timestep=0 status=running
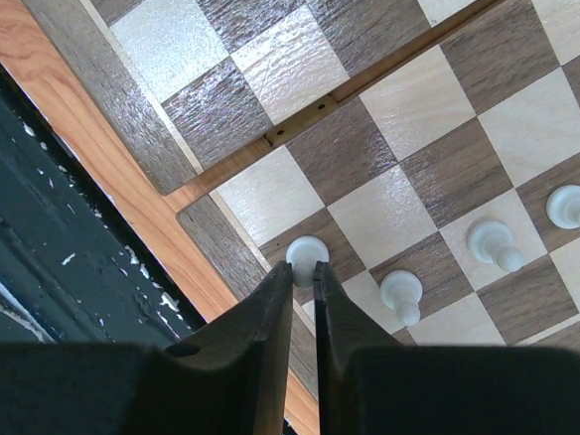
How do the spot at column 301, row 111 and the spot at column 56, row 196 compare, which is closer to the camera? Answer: the spot at column 301, row 111
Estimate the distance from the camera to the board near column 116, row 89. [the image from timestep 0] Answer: 15.4 centimetres
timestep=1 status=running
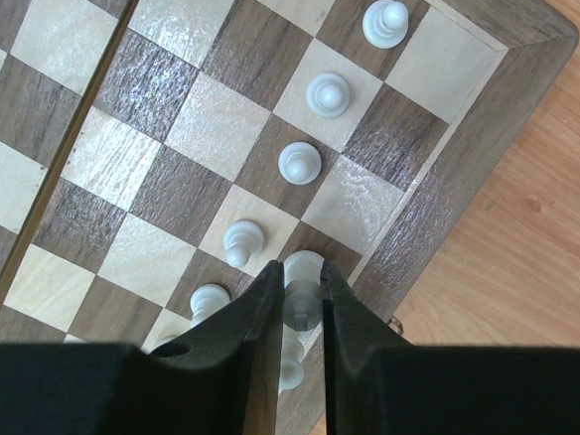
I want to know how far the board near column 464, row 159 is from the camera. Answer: 16.0 centimetres
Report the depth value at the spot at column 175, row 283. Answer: 17.8 centimetres
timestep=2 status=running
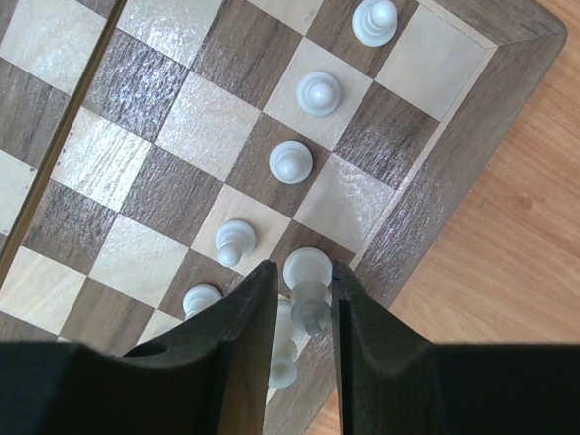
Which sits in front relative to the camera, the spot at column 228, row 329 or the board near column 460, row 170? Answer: the spot at column 228, row 329
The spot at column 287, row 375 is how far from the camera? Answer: 16.9 centimetres
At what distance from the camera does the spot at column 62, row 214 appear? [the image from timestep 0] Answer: 20.0 centimetres
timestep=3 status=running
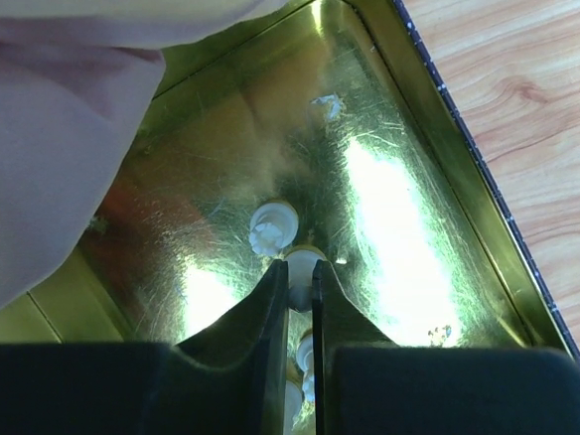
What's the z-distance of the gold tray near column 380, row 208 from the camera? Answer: 16.4 centimetres
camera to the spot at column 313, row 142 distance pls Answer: 16.2 centimetres
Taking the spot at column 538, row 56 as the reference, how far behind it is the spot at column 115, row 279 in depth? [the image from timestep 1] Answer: 2.9 centimetres
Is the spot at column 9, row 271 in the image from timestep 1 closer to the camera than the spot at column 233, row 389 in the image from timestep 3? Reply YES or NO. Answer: NO
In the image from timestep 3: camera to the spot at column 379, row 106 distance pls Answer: 15.8 centimetres
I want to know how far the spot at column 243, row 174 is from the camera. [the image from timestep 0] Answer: 15.6 centimetres
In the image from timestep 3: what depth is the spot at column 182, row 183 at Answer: 16.9 centimetres
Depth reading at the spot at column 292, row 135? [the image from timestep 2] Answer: 16.0 centimetres
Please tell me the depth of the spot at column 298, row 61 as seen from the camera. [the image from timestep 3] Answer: 15.8 centimetres
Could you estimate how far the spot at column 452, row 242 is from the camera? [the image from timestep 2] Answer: 19.6 centimetres
